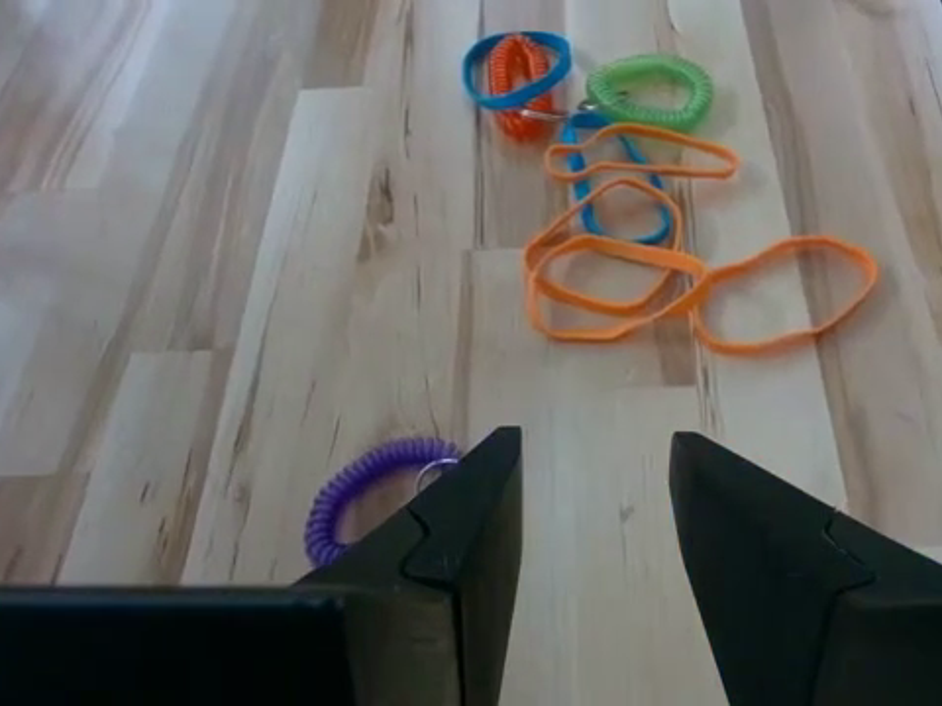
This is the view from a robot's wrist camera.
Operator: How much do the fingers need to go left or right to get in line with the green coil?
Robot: right: 4.0 cm
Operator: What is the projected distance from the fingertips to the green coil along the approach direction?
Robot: 22.3 cm
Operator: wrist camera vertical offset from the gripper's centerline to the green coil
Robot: up: 8.2 cm
